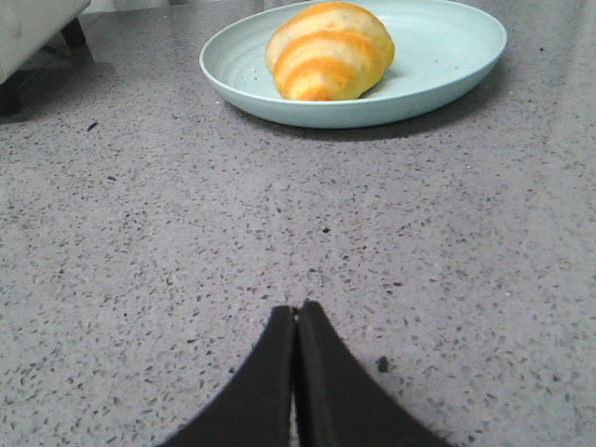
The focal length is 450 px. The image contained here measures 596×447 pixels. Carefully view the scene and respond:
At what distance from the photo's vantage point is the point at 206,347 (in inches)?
6.28

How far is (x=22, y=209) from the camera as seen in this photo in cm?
23.6

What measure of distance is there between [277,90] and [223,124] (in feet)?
0.13

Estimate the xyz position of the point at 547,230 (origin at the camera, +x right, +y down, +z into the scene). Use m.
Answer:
(0.101, 0.007, 0.188)

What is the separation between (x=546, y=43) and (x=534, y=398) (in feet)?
0.96

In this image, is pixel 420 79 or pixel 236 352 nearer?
pixel 236 352

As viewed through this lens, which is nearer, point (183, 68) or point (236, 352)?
point (236, 352)

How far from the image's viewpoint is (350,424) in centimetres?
6.6

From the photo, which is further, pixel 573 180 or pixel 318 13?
pixel 318 13

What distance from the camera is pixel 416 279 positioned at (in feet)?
0.57

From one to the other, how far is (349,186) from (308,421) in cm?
15.2

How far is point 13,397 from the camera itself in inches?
5.98

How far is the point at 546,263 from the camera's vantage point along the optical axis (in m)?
0.17

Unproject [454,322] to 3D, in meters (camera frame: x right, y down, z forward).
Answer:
(0.053, 0.037, 0.158)

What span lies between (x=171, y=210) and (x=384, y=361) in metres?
0.13

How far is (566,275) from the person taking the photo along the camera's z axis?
170mm

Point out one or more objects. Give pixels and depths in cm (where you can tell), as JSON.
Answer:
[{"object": "bread", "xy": [328, 51], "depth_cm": 26.4}, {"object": "pale blue plate", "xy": [438, 75]}]

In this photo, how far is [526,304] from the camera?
16.1 cm
